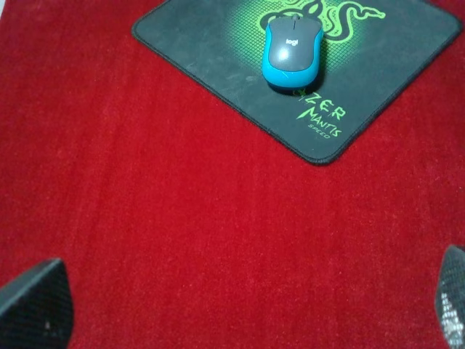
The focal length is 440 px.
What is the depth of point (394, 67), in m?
0.447
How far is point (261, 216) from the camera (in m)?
0.374
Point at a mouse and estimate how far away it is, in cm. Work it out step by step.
Pixel: (292, 51)
Opposite edges: (287, 89), (296, 16)
Apparent size = sqrt((296 - 287)^2 + (89 - 16)^2) = 74 px
Actual size: about 7.6 cm
Distance = focal length * actual size / apparent size = 440 * 7.6 / 74 = 45.2 cm
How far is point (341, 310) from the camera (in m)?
0.334
